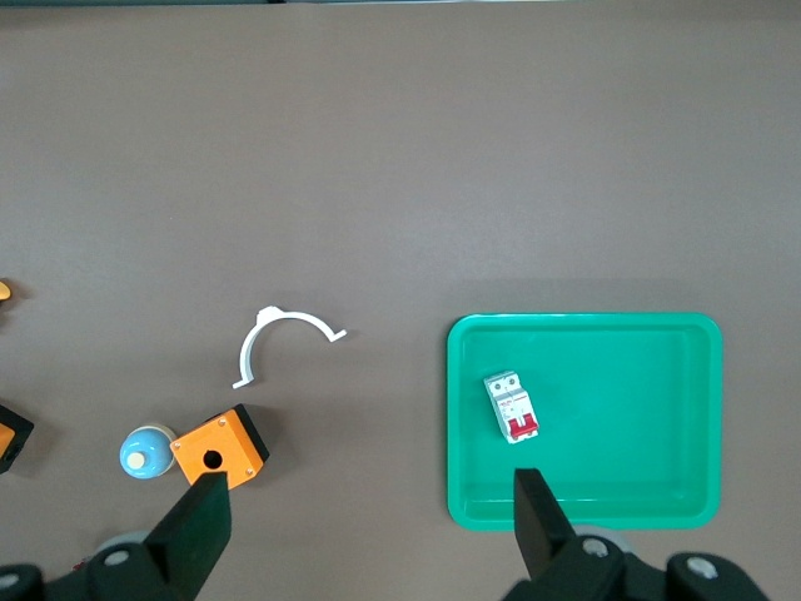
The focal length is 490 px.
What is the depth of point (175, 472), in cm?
60.4
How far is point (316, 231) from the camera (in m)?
0.594
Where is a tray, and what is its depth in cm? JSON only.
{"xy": [625, 437], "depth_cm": 60.5}
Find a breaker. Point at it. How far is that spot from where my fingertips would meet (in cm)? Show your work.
Where the fingertips would meet: at (371, 478), depth ≈ 16.4 cm
Breaker: at (512, 407), depth ≈ 54.0 cm
Forward = object depth − fingertip depth = 54.0 − 16.4 = 37.6 cm
Right of the fingertips ≈ 13.2 cm
Down from the fingertips ≈ 5.7 cm
Straight-line distance = √(forward² + right² + down²) = √(37.6² + 13.2² + 5.7²) = 40.3 cm
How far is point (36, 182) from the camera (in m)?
0.590
